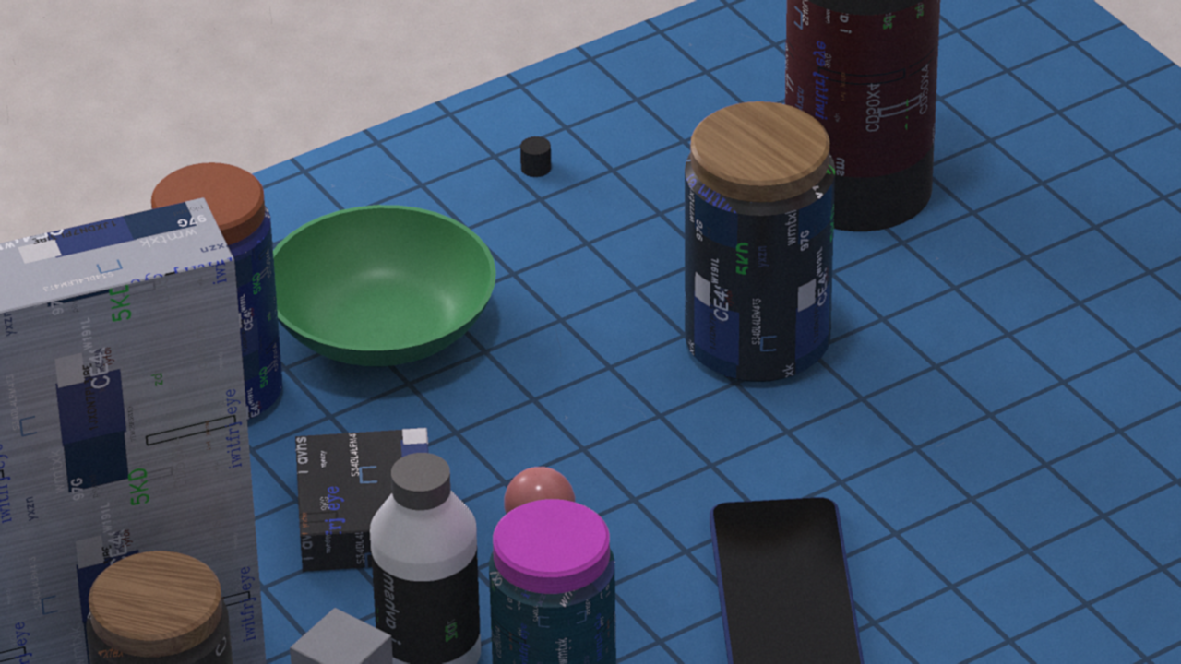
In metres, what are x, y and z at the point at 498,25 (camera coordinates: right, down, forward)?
(-0.086, -0.286, 4.301)

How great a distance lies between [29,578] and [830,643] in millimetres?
420

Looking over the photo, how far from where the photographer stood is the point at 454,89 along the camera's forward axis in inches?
166.26

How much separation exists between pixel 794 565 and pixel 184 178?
15.52 inches

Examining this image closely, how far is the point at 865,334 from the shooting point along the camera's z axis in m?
2.626

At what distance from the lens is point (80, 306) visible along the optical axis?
2.233 metres

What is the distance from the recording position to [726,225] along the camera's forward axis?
2.522m

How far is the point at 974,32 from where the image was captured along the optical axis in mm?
2852

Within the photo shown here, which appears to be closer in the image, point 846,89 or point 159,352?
point 159,352

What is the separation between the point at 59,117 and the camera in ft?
13.773

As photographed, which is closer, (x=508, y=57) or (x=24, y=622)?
(x=24, y=622)

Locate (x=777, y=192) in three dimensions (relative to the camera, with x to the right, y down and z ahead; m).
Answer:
(0.101, -0.076, 2.507)

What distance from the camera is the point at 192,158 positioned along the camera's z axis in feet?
13.609

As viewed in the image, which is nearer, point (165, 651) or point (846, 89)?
point (165, 651)

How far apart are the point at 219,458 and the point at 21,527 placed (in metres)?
0.104

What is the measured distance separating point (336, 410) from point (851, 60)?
35.4cm

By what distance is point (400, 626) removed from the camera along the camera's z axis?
2384mm

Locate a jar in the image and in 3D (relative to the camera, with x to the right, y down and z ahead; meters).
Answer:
[758, 242], at (0.092, -0.049, 2.524)
